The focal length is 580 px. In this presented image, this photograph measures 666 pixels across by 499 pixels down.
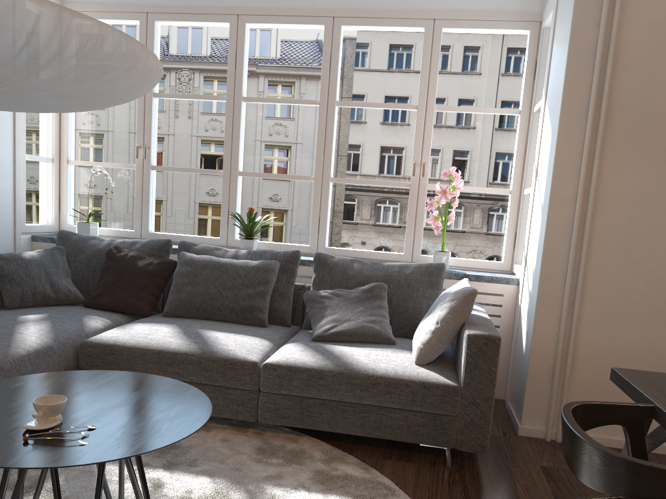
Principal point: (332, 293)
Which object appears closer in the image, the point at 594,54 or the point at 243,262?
the point at 594,54

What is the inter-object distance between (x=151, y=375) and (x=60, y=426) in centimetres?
55

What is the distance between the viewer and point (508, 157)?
53733mm

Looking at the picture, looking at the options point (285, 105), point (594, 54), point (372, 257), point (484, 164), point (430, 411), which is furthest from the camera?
point (285, 105)

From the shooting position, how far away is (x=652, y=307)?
9.79ft

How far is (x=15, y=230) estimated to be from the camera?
403 centimetres

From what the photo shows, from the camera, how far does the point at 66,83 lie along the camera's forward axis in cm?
182

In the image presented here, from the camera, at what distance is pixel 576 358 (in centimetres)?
308

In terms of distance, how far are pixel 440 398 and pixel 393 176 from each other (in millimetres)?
56733

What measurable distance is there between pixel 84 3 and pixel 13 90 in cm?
297

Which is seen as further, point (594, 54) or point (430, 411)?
point (594, 54)

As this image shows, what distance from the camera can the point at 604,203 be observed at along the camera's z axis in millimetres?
2958

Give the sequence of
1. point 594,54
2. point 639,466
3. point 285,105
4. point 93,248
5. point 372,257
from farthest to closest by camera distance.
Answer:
point 285,105 → point 372,257 → point 93,248 → point 594,54 → point 639,466

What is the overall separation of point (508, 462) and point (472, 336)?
0.70m

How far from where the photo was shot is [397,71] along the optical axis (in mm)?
56399

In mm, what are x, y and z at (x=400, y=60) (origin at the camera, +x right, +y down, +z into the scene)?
(6628, -22708, 56091)

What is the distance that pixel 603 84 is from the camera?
2.89m

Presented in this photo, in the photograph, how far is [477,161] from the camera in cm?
5487

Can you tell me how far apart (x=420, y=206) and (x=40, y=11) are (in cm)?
288

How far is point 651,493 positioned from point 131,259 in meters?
3.17

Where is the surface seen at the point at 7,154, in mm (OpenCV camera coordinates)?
(-2209, -936, 3904)

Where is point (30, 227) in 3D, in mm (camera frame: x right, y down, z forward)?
(-2201, -479, 4191)
